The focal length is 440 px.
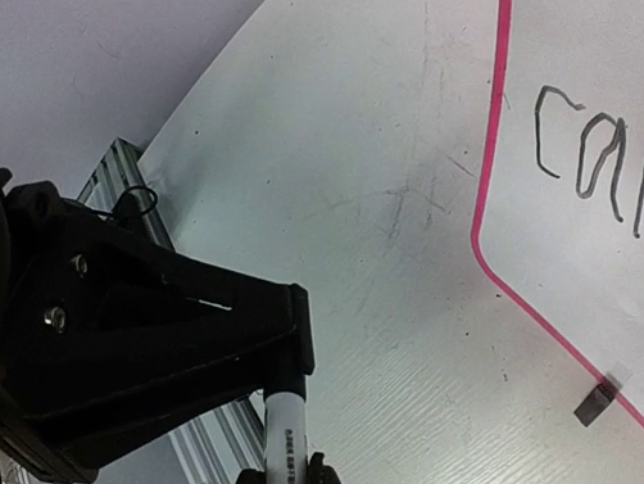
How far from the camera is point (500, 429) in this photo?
25.1 centimetres

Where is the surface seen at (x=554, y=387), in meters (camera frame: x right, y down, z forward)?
(0.147, 0.088, 0.240)

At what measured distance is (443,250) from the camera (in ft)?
1.013

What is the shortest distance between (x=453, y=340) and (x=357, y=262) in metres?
0.099

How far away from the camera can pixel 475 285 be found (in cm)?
28.8

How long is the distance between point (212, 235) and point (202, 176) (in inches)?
3.18

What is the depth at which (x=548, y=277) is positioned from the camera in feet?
0.706

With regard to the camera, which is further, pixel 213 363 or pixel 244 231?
pixel 244 231

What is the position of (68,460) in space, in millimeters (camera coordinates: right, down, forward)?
(-77, 67, 108)

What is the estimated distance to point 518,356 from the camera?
10.18 inches

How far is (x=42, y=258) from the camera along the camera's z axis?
0.111 m

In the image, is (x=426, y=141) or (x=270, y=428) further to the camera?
(x=426, y=141)

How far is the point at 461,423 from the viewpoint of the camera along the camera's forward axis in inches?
10.49

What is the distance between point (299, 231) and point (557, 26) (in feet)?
0.923

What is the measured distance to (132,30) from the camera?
480mm

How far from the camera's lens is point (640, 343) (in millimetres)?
171

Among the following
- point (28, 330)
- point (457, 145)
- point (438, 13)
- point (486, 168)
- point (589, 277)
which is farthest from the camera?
point (438, 13)

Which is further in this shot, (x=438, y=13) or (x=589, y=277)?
(x=438, y=13)

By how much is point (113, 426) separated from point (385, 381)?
9.09 inches

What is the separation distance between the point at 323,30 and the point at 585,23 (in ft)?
1.183

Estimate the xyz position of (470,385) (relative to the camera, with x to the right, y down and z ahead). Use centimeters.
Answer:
(9.9, 9.3, 27.1)

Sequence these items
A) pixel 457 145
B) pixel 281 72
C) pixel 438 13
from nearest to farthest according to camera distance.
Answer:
pixel 457 145 < pixel 438 13 < pixel 281 72

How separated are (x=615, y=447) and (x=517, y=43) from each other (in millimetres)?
229
